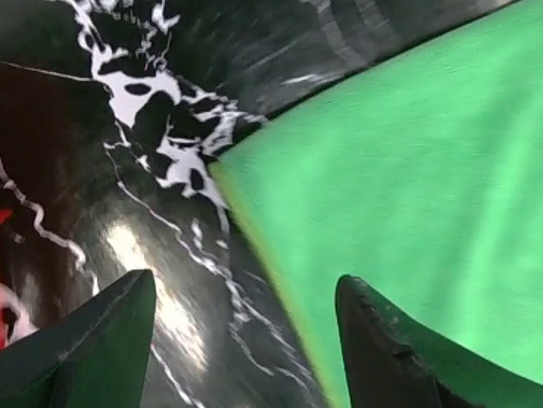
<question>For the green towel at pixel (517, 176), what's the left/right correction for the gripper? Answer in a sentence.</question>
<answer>My estimate is 11.2 cm right.</answer>
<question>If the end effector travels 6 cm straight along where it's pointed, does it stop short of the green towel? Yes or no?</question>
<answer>yes</answer>
